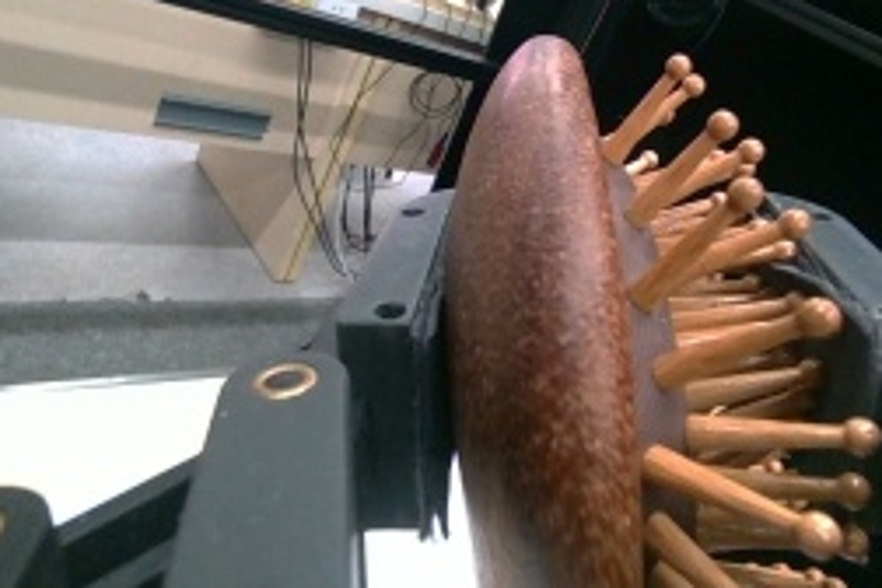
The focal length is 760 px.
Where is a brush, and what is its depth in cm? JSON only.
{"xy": [561, 383], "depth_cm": 6.9}
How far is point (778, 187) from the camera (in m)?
1.36
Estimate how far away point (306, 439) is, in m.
0.07
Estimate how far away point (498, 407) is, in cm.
7.2
